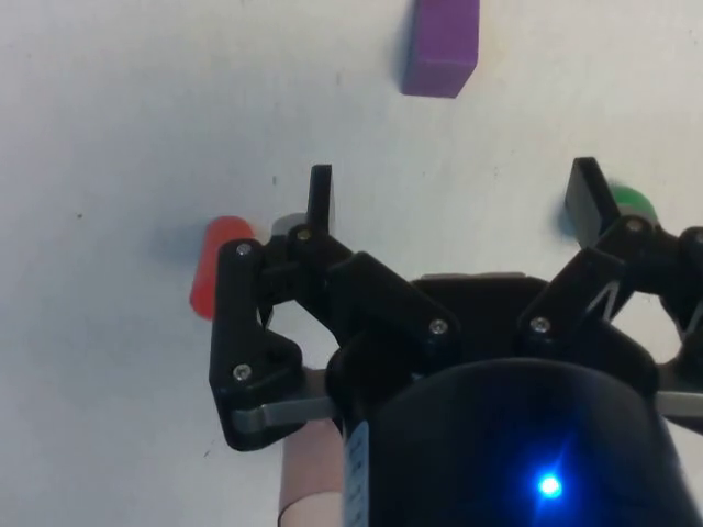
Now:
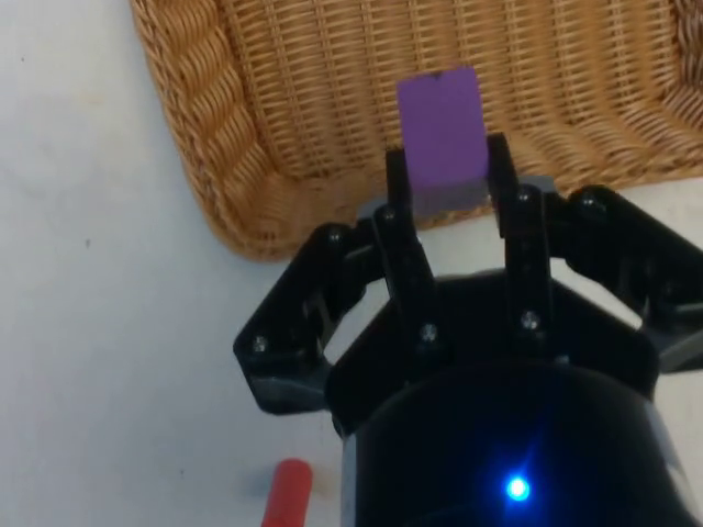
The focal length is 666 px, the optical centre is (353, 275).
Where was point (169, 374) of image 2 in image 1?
[70, 84]
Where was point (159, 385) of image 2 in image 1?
[55, 99]
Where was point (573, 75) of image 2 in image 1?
out of view
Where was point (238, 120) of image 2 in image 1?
out of view
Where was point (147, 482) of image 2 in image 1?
[31, 231]
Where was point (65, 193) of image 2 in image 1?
out of view
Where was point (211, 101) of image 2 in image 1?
out of view
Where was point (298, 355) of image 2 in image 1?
moved
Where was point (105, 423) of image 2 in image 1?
out of view
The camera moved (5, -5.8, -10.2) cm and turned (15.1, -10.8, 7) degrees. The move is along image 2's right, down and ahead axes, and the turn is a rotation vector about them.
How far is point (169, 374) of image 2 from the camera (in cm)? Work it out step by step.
Match in image 1: (70, 84)
Lens distortion: small
Corrected for the turn = (70, 84) rotated by (-15.1, 10.8, -7) degrees = (207, 295)
Shift in y = 295 − 374 = -79 px
Pixels from centre = 295 − 275 = 20 px
Depth = (focal length × move down − pixels from centre × move ahead) ÷ shift = (666 × (-5.8) − 20 × (-10.2)) ÷ (-79) = (-3862.8 − (-204)) ÷ (-79) = -3658.8 ÷ (-79) = 46.3 cm
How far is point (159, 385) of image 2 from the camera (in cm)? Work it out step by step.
Match in image 1: (55, 99)
Lens distortion: small
Corrected for the turn = (55, 99) rotated by (-15.1, 10.8, -7) degrees = (194, 310)
Shift in y = 310 − 385 = -75 px
Pixels from centre = 310 − 275 = 35 px
Depth = (focal length × move down − pixels from centre × move ahead) ÷ shift = (666 × (-5.8) − 35 × (-10.2)) ÷ (-75) = (-3862.8 − (-357)) ÷ (-75) = -3505.8 ÷ (-75) = 46.7 cm
